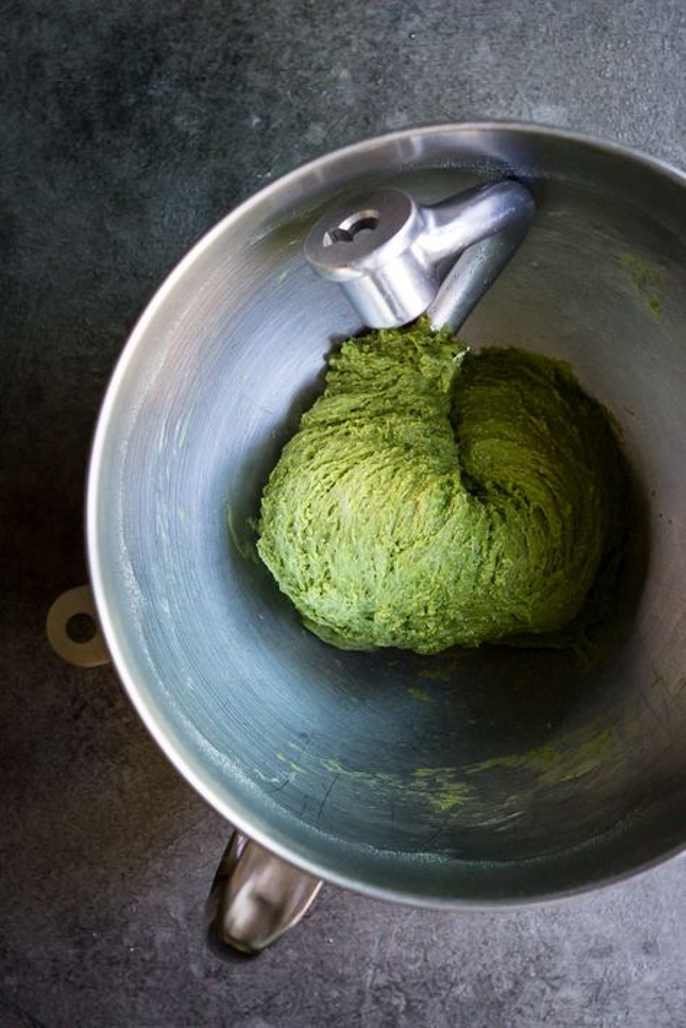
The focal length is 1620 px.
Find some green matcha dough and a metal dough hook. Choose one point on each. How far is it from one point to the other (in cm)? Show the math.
Green matcha dough: at (440, 495), depth ≈ 59.2 cm
Metal dough hook: at (418, 252), depth ≈ 52.5 cm
Difference across the image ≈ 7.9 cm
Depth difference = 59.2 - 52.5 = 6.7 cm
Total distance = sqrt(difference across the image^2 + depth difference^2) = sqrt(7.9^2 + 6.7^2) = 10.4 cm
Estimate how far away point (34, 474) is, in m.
0.656
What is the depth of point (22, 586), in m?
0.655
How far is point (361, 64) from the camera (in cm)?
65.5
